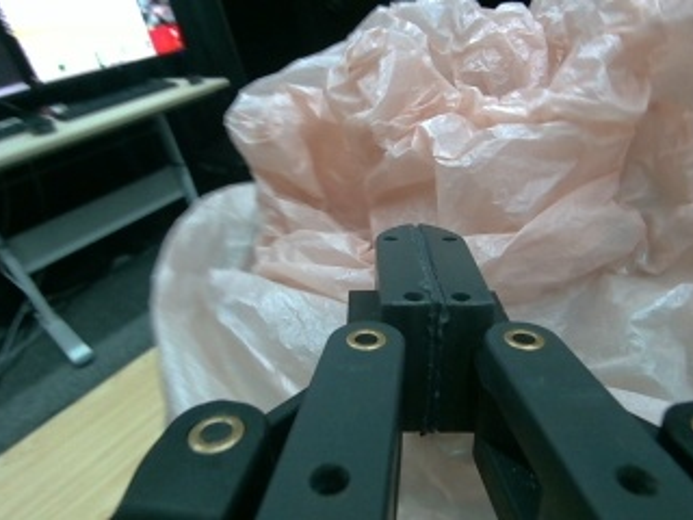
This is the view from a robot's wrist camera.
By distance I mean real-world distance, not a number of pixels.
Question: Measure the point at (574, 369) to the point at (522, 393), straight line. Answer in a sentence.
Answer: From the point at (574, 369) to the point at (522, 393) it is 10 millimeters.

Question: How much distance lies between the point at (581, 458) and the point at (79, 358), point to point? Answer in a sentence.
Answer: The Euclidean distance from the point at (581, 458) to the point at (79, 358) measures 1944 millimeters.

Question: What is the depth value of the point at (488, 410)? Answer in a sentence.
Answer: The distance from the camera to the point at (488, 410) is 79 millimeters.

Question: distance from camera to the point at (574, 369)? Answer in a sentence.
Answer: The point at (574, 369) sits 67 millimeters from the camera.

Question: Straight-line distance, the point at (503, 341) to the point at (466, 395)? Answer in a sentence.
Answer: As the crow flies, the point at (503, 341) to the point at (466, 395) is 17 millimeters.

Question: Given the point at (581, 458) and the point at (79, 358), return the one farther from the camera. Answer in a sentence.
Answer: Between the point at (581, 458) and the point at (79, 358), the greater distance from the camera belongs to the point at (79, 358).

